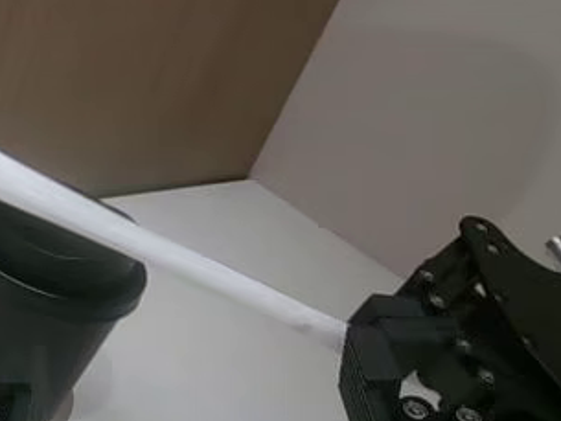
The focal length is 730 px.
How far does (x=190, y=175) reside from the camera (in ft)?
2.288

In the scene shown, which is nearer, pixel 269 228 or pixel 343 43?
pixel 269 228

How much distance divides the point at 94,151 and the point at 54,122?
0.210 feet

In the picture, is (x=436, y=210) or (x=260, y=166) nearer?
(x=436, y=210)

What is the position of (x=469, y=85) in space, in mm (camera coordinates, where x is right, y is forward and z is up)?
(179, 727, 120)

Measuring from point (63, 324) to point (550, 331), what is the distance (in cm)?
16.7

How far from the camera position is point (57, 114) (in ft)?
1.562

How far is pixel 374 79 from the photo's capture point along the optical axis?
29.73 inches

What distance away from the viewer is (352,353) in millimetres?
176

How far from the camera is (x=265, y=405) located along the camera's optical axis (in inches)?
17.08

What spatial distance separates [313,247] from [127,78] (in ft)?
0.926

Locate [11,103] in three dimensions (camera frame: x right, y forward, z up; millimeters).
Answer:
(-167, 432, 67)

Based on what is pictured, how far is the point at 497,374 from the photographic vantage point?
219 mm

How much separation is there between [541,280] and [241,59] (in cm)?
45.2

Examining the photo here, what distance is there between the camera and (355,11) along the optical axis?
2.470ft

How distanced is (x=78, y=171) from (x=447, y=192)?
0.377 meters

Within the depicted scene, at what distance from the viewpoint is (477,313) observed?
0.234m

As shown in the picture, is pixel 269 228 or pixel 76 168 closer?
pixel 76 168

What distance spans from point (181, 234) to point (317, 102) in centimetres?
27.1

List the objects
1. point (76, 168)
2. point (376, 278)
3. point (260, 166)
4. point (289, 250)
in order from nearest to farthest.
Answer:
1. point (76, 168)
2. point (289, 250)
3. point (376, 278)
4. point (260, 166)

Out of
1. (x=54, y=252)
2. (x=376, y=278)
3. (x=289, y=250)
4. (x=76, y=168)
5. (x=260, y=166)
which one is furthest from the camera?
(x=260, y=166)

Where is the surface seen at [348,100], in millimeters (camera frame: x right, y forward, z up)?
(68, 768, 114)

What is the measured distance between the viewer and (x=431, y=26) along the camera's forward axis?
730 millimetres
